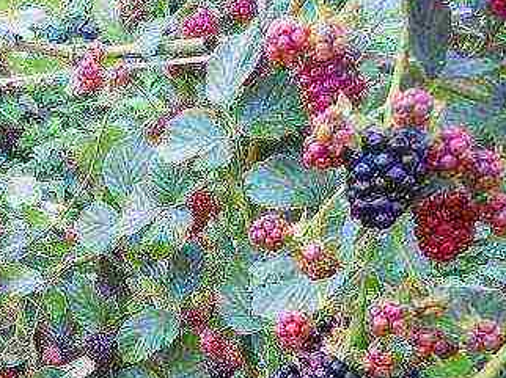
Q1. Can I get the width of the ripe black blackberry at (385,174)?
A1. Something like 1.8 cm.

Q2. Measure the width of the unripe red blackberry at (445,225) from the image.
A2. About 1.6 cm, judging by the image.

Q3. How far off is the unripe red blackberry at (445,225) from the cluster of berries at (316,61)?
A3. Somewhere around 5.9 cm.

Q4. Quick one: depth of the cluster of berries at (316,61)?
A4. Maybe 36.8 cm.

